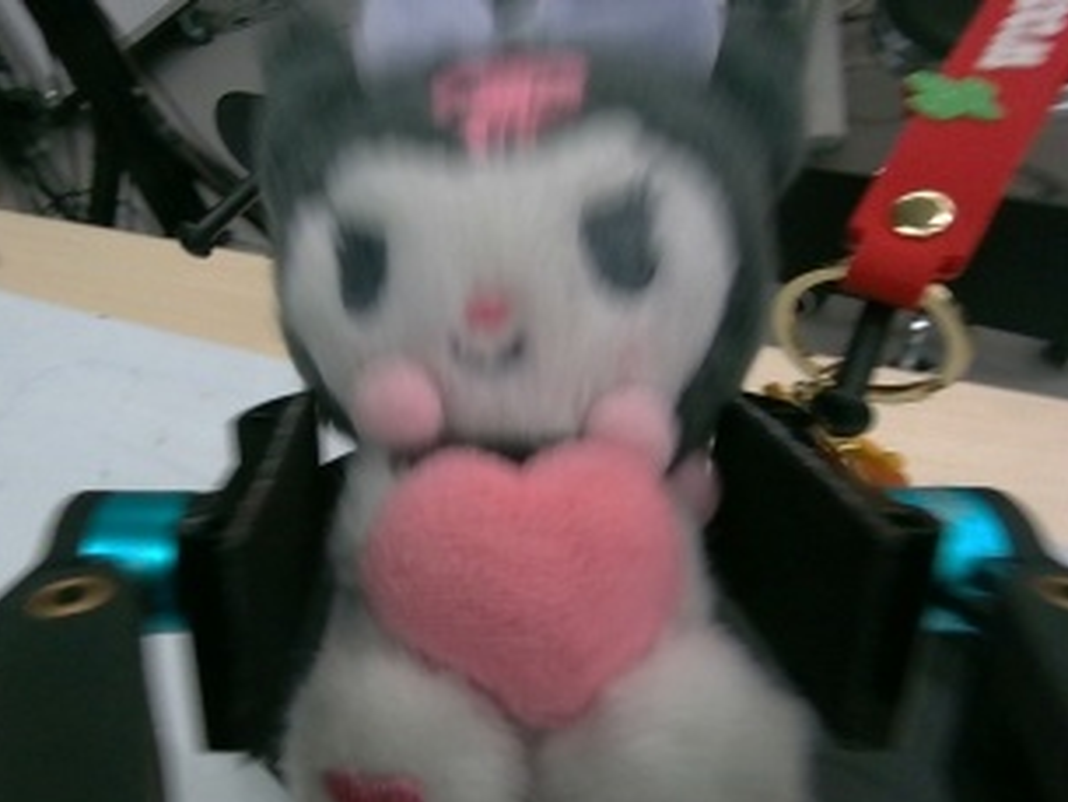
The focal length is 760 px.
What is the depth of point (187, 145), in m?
1.343
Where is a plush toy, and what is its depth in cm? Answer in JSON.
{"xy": [467, 337], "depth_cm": 8.1}
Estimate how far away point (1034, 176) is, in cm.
103.1
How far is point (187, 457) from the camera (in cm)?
37.7
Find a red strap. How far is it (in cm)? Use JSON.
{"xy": [982, 103], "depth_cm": 11.7}
